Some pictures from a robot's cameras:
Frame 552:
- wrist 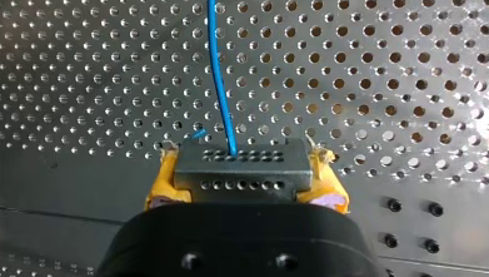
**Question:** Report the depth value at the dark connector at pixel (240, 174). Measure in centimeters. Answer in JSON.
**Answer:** {"answer_cm": 12.0}

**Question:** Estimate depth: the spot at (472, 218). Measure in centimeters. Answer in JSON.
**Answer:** {"answer_cm": 29.4}

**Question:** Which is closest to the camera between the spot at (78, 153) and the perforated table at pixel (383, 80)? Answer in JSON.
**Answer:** {"answer": "perforated table at pixel (383, 80)"}

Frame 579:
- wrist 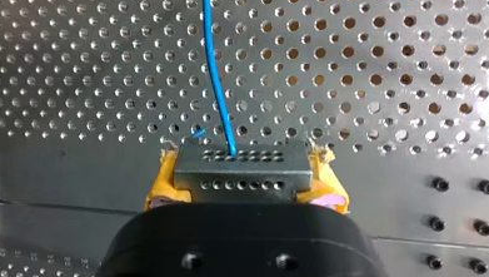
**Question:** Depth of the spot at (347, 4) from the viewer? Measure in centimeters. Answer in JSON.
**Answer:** {"answer_cm": 27.3}

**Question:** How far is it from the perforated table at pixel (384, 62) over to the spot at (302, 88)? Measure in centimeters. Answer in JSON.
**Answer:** {"answer_cm": 6.1}

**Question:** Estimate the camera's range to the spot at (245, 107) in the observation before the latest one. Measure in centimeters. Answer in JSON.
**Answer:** {"answer_cm": 33.0}

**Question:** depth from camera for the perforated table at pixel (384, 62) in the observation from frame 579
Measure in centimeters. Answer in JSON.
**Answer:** {"answer_cm": 27.4}

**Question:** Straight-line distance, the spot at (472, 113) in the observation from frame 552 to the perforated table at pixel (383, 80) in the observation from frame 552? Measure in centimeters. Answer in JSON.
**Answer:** {"answer_cm": 6.8}

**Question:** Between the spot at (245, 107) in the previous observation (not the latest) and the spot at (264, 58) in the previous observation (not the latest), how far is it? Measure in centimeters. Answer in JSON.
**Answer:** {"answer_cm": 4.4}

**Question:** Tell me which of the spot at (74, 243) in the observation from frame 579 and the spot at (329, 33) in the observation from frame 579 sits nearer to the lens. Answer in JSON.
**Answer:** {"answer": "spot at (329, 33) in the observation from frame 579"}

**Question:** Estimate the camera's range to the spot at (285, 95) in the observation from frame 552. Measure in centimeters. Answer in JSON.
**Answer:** {"answer_cm": 31.7}

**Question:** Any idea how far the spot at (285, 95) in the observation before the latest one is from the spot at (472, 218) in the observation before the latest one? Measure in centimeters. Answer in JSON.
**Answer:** {"answer_cm": 17.5}

